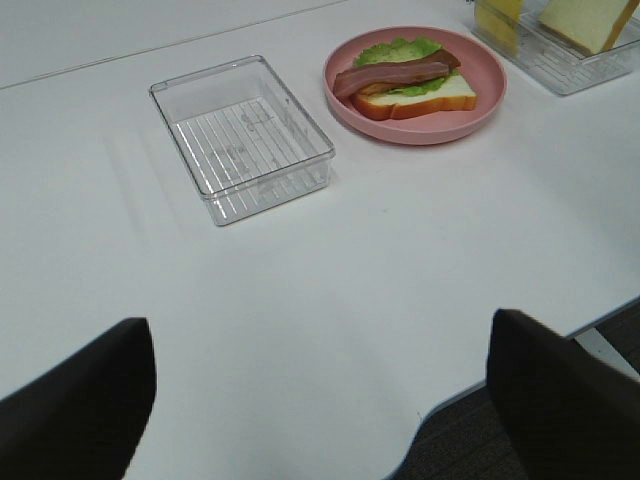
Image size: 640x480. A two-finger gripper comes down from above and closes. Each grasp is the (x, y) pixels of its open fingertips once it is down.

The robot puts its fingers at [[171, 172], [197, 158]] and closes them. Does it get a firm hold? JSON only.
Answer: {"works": true}

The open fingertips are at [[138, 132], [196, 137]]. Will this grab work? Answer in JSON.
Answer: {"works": true}

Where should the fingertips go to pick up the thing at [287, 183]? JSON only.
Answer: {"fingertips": [[262, 114], [309, 105]]}

